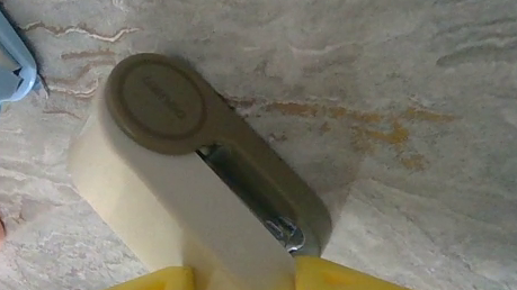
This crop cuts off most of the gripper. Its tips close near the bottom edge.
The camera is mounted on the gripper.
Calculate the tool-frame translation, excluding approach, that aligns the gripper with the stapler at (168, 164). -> left by 16 mm; up by 23 mm
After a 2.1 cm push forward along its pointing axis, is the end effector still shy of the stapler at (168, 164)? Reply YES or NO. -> NO
